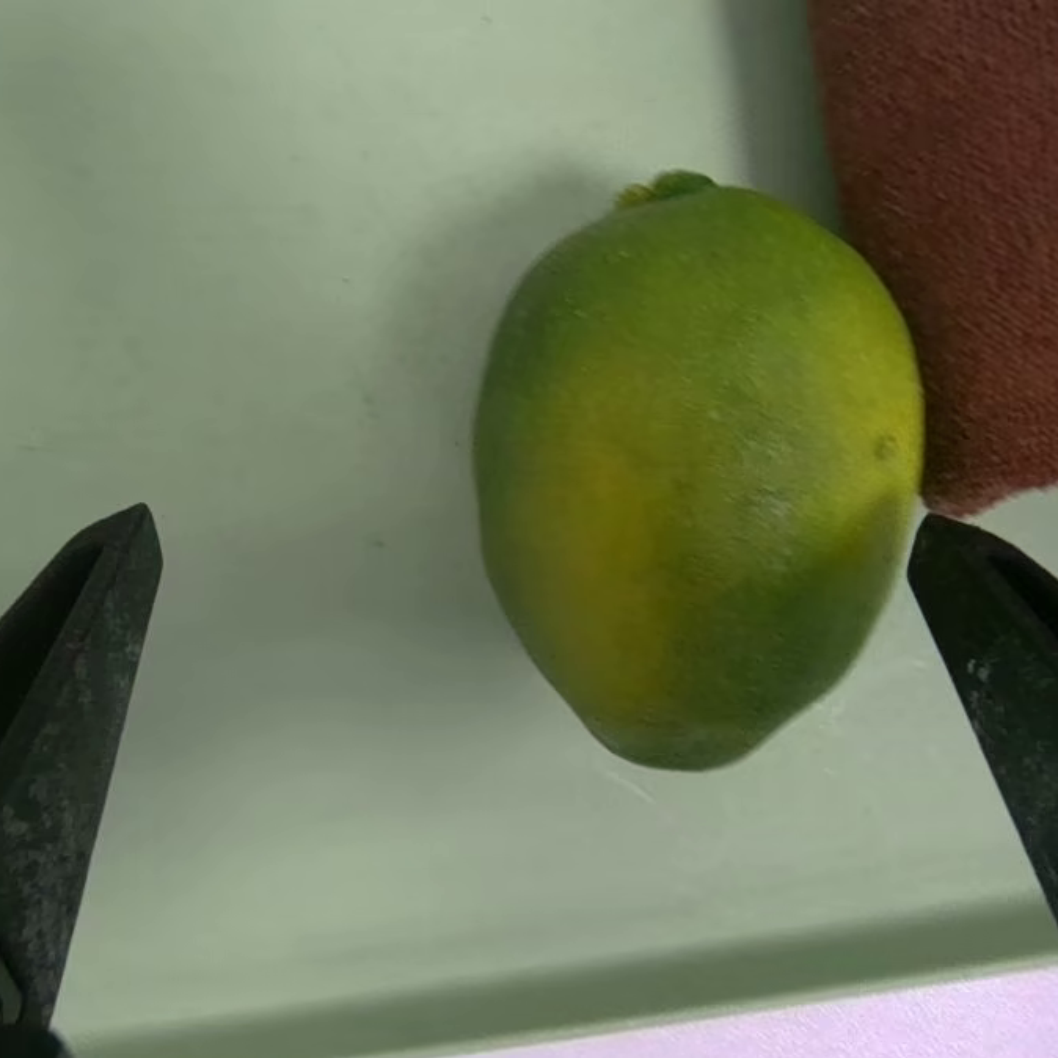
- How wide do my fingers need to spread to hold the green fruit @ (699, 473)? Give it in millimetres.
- 67 mm.
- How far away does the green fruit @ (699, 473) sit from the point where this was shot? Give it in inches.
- 4.9 in.
